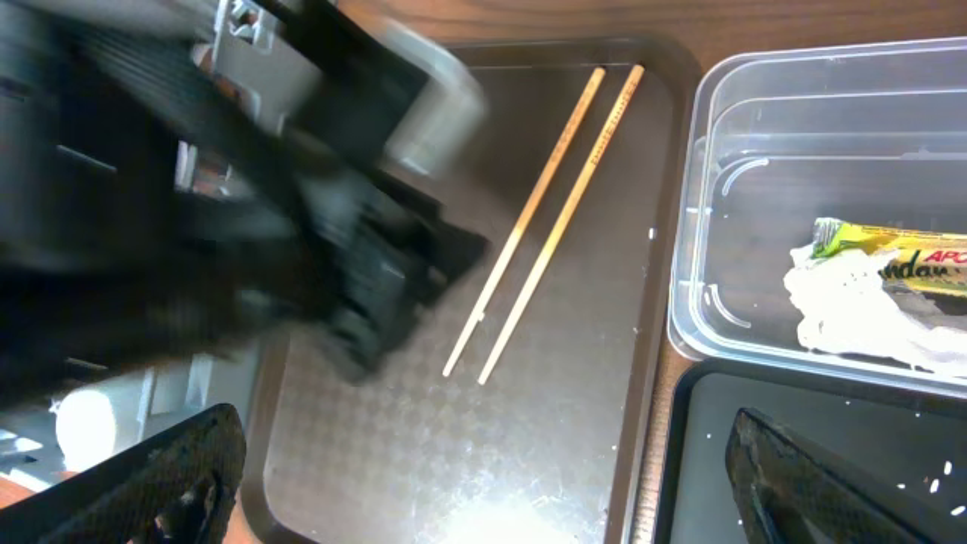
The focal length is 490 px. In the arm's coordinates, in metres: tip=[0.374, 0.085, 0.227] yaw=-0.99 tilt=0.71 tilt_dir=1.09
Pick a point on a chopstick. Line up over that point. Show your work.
Chopstick: pixel (636, 74)
Where the gripper would land: (620, 388)
Offset right in the picture: about 0.019 m
Offset up in the picture: about 0.205 m
Picture right, in the arm's axes = (cos(yaw), sin(yaw)) = (cos(-0.99), sin(-0.99)) = (0.549, -0.836)
Picture up, in the arm's axes = (-sin(yaw), cos(yaw)) = (0.836, 0.549)
Move = offset right * picture right + offset up * picture up = 0.019 * (0.549, -0.836) + 0.205 * (0.836, 0.549) = (0.182, 0.097) m
New position = tip + move = (0.374, 0.085) + (0.182, 0.097) = (0.556, 0.182) m
Length of the move = sqrt(0.182^2 + 0.097^2) = 0.206 m
Already lined up (within 0.02 m)? 0.206 >= 0.02, so no
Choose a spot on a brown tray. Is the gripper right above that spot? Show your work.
Brown tray: pixel (414, 458)
Where the gripper would land: (620, 388)
Offset right in the picture: about -0.144 m
Offset up in the picture: about -0.053 m
Picture right, in the arm's axes = (cos(yaw), sin(yaw)) = (cos(-0.99), sin(-0.99)) = (0.549, -0.836)
Picture up, in the arm's axes = (-sin(yaw), cos(yaw)) = (0.836, 0.549)
Move = offset right * picture right + offset up * picture up = -0.144 * (0.549, -0.836) + (-0.053) * (0.836, 0.549) = (-0.123, 0.091) m
New position = tip + move = (0.374, 0.085) + (-0.123, 0.091) = (0.251, 0.176) m
Length of the move = sqrt((-0.123)^2 + 0.091^2) = 0.153 m
Lined up (within 0.02 m)? 0.153 >= 0.02, so no
